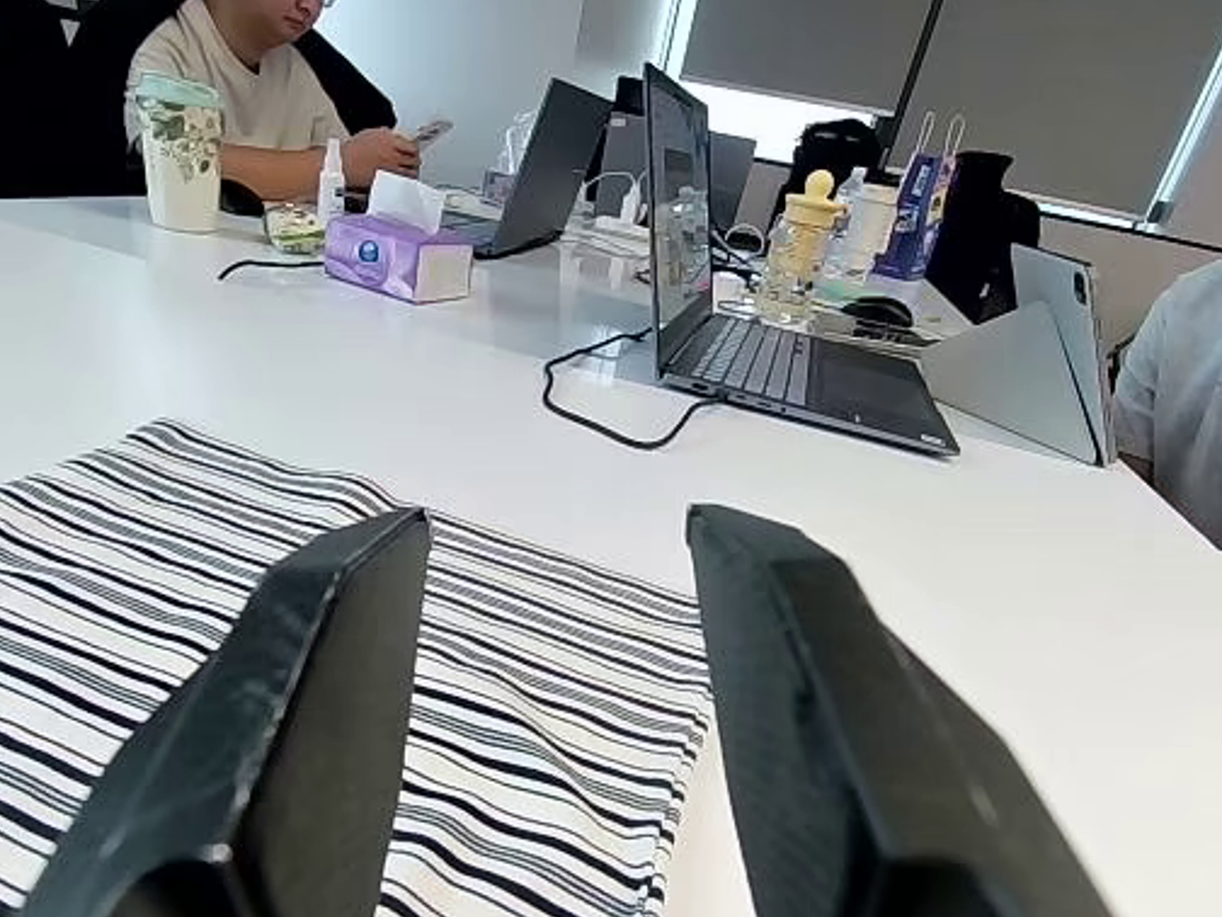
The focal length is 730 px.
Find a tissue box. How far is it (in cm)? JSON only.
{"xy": [386, 255], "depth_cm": 75.1}
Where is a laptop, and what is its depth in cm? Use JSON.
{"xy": [743, 362], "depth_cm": 73.2}
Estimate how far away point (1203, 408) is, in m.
0.796
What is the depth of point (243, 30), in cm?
120.8
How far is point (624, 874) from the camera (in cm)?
20.8
